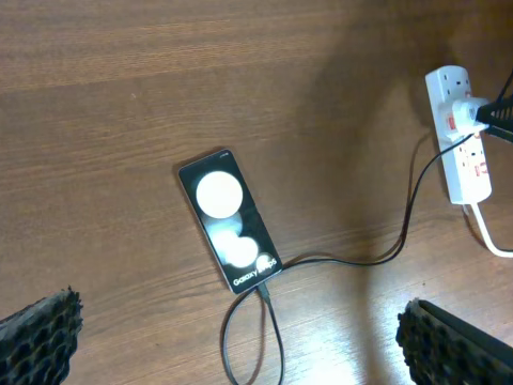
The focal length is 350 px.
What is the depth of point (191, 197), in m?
0.407
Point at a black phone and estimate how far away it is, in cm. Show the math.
Position in the image: (219, 197)
Endpoints: (202, 158), (258, 282)
Apparent size = sqrt((258 - 202)^2 + (282 - 158)^2) = 136 px
True size ≈ 16.4 cm
Distance = focal length * true size / apparent size = 350 * 16.4 / 136 = 42.2 cm
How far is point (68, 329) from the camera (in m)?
0.090
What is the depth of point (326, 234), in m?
0.465
